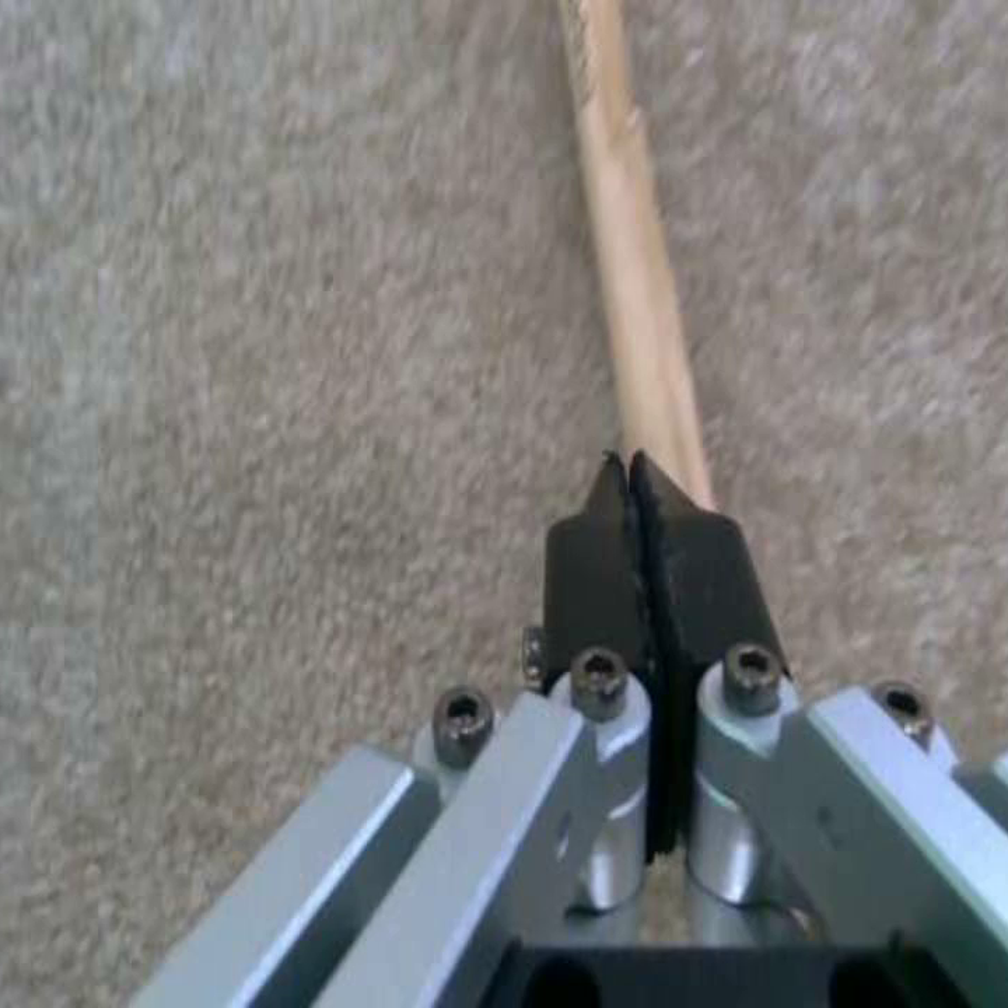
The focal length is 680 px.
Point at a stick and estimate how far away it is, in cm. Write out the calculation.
Location: (618, 210)
Edges: (596, 261), (666, 248)
Size in pixels = √((666 - 596)² + (261 - 248)²) = 71 px
Physical size ≈ 1.5 cm
Depth = focal length × physical size / size in pixels = 680 × 1.5 / 71 = 14.4 cm
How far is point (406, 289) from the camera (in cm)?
15.7
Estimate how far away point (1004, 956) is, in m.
0.05
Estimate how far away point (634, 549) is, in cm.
11.6
